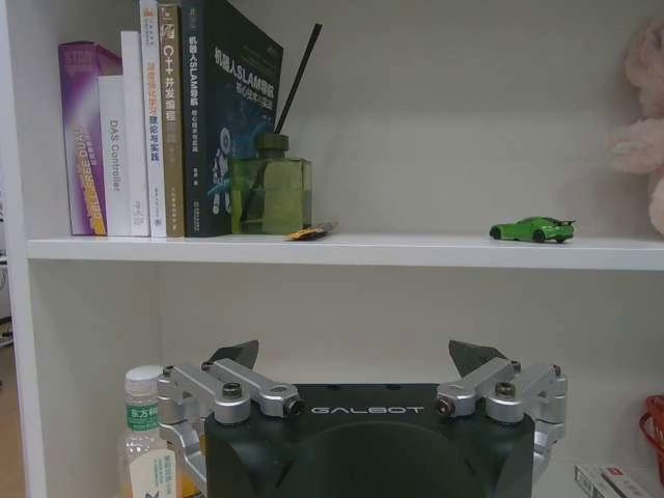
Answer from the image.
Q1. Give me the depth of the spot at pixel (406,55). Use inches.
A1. 22 inches

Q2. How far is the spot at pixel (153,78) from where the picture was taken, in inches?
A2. 16 inches

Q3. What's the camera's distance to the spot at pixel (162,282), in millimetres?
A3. 633 millimetres

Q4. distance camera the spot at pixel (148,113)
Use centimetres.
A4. 42 centimetres

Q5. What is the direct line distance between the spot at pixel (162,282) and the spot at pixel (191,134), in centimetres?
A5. 30 centimetres

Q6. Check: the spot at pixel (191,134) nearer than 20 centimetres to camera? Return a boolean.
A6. false

